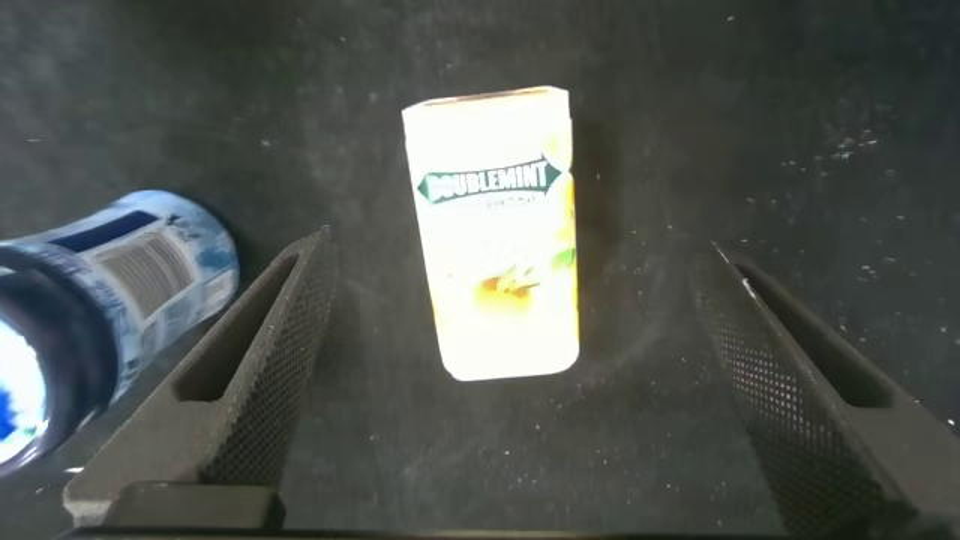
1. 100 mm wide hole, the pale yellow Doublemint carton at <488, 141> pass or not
Yes
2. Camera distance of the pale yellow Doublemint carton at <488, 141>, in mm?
115 mm
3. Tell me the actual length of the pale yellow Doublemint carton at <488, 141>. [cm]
8 cm
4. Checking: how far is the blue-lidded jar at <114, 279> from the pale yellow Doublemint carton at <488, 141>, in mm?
102 mm
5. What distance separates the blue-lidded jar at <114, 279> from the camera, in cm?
13 cm
